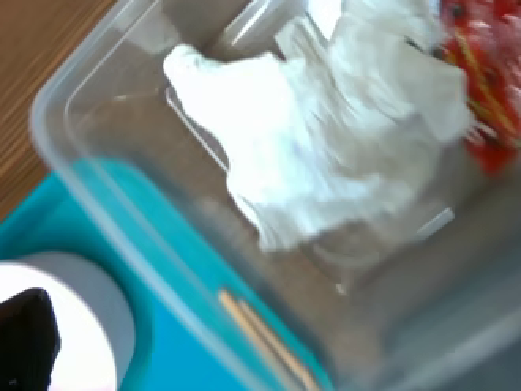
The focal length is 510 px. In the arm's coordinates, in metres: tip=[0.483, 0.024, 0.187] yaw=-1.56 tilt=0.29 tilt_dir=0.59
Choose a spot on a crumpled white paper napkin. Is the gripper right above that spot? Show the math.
Crumpled white paper napkin: at (335, 133)
Going straight down, the gripper lands at: (353, 139)
Error right in the picture ≈ -0.009 m
Error up in the picture ≈ 0.003 m
Picture right, in the arm's axes = (cos(yaw), sin(yaw)) = (cos(-1.56), sin(-1.56)) = (0.011, -1.000)
Picture up, in the arm's axes = (-sin(yaw), cos(yaw)) = (1.000, 0.011)
Move = error right × picture right + error up × picture up = -0.009 × (0.011, -1.000) + 0.003 × (1.000, 0.011) = (0.003, 0.009) m
Goal = tip + move = (0.483, 0.024) + (0.003, 0.009) = (0.486, 0.033) m
Distance to move = √(0.003² + 0.009²) = 0.009 m
Lined up (within 0.02 m)? 0.009 < 0.02, so yes
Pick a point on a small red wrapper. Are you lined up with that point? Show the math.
Small red wrapper: at (493, 38)
Going straight down, the gripper lands at: (353, 139)
Error right in the picture ≈ 0.064 m
Error up in the picture ≈ 0.049 m
Picture right, in the arm's axes = (cos(yaw), sin(yaw)) = (cos(-1.56), sin(-1.56)) = (0.011, -1.000)
Picture up, in the arm's axes = (-sin(yaw), cos(yaw)) = (1.000, 0.011)
Move = error right × picture right + error up × picture up = 0.064 × (0.011, -1.000) + 0.049 × (1.000, 0.011) = (0.050, -0.063) m
Goal = tip + move = (0.483, 0.024) + (0.050, -0.063) = (0.533, -0.039) m
Distance to move = √(0.050² + (-0.063)²) = 0.080 m
Lined up (within 0.02 m)? 0.080 ≥ 0.02, so no
